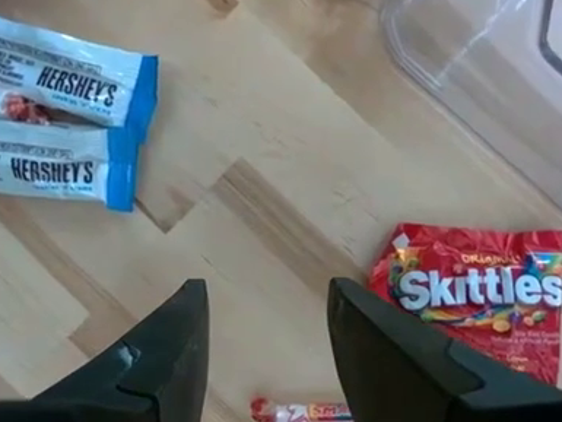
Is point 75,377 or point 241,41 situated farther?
point 241,41

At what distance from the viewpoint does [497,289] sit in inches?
7.07

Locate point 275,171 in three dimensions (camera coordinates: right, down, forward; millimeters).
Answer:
(-3, -15, 189)

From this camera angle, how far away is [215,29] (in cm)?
19.0

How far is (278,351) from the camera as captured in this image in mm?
185

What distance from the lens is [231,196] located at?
187 millimetres

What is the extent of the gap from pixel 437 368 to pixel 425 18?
165 millimetres

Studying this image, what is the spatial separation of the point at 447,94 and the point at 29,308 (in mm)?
186

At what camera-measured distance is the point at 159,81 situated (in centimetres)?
18.8

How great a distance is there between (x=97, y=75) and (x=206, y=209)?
6.5 cm

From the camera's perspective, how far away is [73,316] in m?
0.18

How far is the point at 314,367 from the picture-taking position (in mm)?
186

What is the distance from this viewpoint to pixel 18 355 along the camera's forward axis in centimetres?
17.8

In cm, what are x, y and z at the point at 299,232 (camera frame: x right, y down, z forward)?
(0.7, 0.9, 18.8)

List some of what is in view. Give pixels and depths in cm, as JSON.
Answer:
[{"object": "red packet", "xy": [479, 292], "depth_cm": 17.9}]

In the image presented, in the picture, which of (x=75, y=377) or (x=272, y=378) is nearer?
(x=75, y=377)

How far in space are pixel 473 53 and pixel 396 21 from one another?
0.03 m
